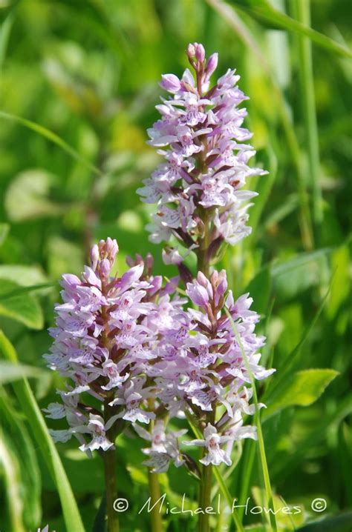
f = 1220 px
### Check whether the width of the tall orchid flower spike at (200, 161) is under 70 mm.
Yes

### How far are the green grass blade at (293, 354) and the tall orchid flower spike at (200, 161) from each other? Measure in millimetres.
Estimated: 77 mm.

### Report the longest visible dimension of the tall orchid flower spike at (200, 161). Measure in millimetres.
Around 76 mm long.

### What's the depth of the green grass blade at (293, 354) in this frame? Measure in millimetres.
Estimated at 435 mm.

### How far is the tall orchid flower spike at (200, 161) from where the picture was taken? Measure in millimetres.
Maybe 421 mm.

